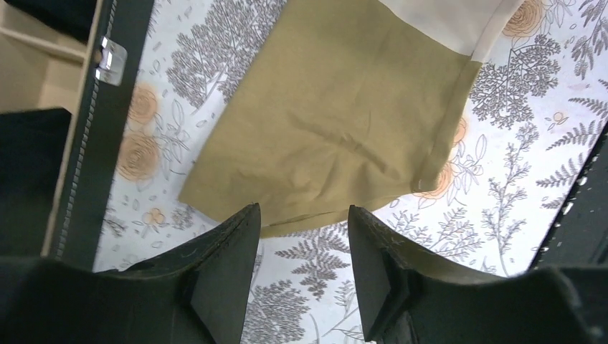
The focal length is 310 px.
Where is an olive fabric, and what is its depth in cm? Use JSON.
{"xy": [332, 136], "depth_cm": 24.5}
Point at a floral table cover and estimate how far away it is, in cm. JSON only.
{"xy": [533, 122], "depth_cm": 25.0}
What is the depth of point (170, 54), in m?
0.24
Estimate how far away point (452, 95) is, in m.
0.25
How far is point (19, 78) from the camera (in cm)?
21.6
